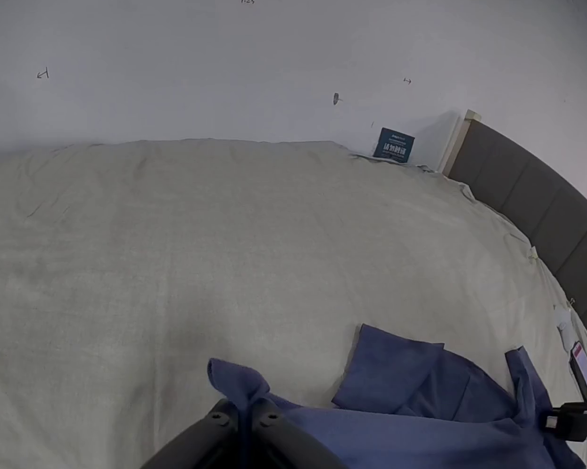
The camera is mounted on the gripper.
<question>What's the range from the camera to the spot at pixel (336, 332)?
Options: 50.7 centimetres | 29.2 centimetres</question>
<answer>29.2 centimetres</answer>
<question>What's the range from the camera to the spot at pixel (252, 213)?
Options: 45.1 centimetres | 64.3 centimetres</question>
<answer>45.1 centimetres</answer>
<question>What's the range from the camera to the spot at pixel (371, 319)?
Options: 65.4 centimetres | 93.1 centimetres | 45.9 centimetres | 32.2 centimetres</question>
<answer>32.2 centimetres</answer>
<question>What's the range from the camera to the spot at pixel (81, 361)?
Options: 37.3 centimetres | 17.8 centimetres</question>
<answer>17.8 centimetres</answer>
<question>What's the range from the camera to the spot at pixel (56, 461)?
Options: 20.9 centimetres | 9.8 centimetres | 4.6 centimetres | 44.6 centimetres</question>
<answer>9.8 centimetres</answer>
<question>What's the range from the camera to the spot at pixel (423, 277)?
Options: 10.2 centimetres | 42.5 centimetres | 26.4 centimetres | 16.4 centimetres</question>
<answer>42.5 centimetres</answer>
